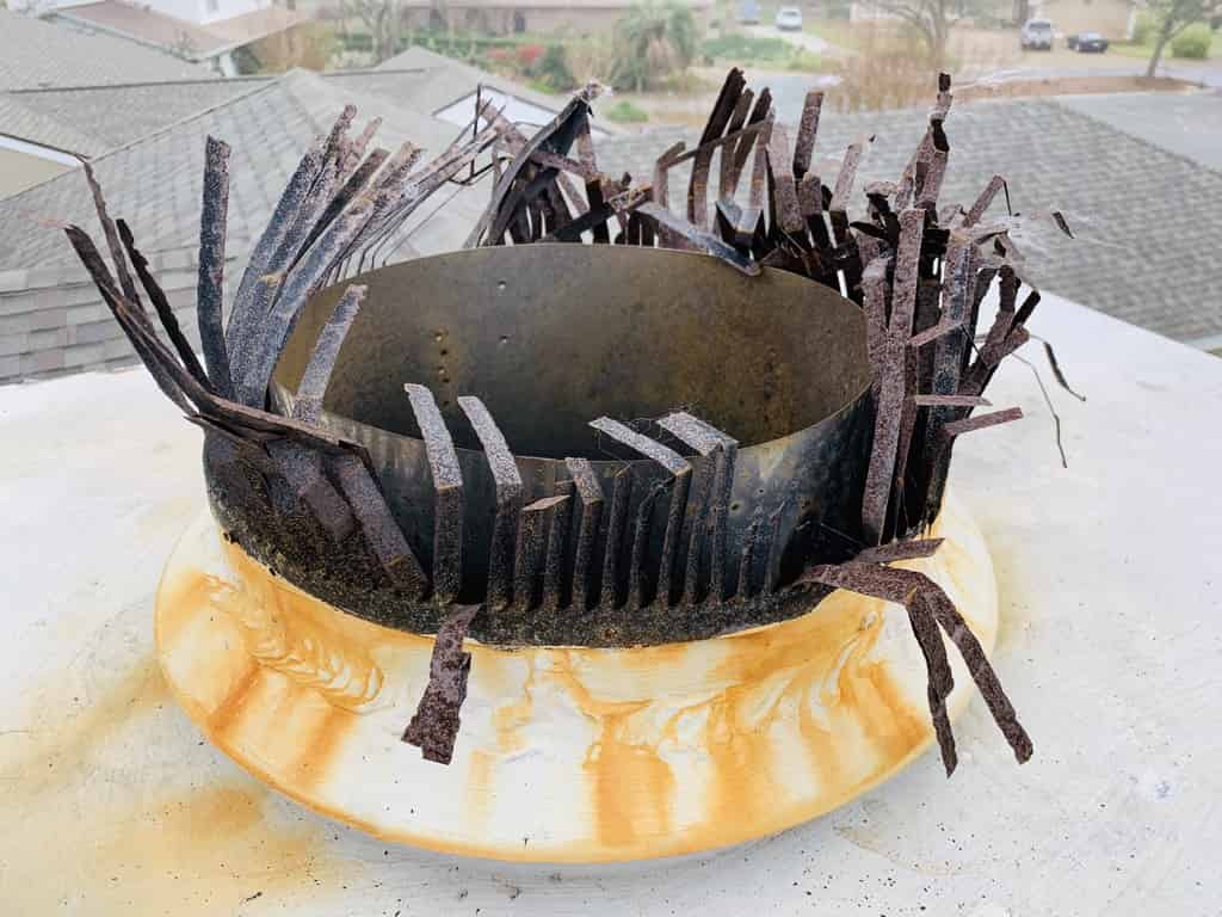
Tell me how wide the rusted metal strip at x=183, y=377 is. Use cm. 1.4 centimetres.
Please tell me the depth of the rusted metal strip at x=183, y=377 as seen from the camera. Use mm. 702 millimetres.
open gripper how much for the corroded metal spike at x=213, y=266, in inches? 0.4 inches.
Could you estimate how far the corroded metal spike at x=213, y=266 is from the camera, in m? 0.784 metres.
